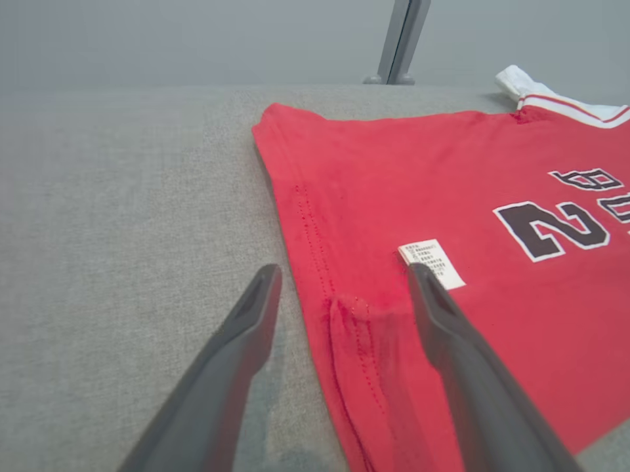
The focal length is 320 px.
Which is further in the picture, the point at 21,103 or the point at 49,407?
the point at 21,103

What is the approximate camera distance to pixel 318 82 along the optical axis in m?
0.588

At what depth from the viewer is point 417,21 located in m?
0.558

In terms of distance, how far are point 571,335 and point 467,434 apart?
0.129 metres

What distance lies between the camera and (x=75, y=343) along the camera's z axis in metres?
0.133

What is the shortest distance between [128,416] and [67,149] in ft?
0.553

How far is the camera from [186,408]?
6.2 centimetres

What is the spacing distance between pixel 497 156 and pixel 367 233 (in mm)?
140

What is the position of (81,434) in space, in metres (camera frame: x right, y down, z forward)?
(-0.081, 0.069, 0.114)

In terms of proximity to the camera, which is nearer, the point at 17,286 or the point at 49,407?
the point at 49,407

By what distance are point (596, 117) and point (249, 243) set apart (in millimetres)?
355

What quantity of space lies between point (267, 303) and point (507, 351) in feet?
0.386

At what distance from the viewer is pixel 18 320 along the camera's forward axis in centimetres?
13.7

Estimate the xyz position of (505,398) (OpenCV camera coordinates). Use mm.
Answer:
(36, 31, 56)

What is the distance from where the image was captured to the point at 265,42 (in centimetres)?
51.5

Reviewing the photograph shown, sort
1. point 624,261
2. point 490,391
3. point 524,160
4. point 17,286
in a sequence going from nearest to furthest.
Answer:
1. point 490,391
2. point 17,286
3. point 624,261
4. point 524,160

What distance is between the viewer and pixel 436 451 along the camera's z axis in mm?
112

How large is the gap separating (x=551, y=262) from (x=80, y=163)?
279 mm

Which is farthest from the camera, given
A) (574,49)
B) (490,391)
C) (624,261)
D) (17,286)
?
(574,49)

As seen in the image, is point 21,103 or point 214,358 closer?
point 214,358

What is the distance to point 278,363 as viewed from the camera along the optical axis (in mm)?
133

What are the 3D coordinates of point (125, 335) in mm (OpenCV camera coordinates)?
(-77, 40, 136)

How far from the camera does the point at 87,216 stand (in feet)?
0.569
